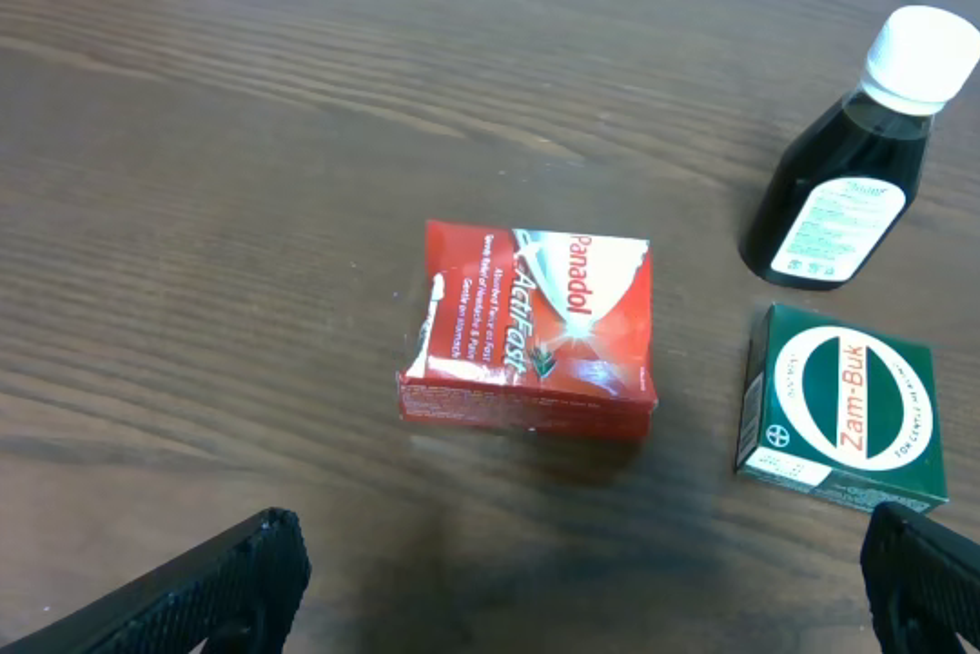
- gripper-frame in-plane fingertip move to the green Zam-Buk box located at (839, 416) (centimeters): right by 9.1, then down by 4.2
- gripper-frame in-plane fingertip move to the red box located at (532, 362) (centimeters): left by 1.2, then down by 2.2
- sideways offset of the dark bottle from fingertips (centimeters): right by 9.9
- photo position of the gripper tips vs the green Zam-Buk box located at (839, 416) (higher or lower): lower
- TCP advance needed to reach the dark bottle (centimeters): 14.2
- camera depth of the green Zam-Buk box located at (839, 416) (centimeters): 19.8
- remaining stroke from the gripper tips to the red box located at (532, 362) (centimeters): 9.6
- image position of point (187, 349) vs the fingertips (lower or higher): higher
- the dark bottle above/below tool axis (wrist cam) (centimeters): up by 2.7
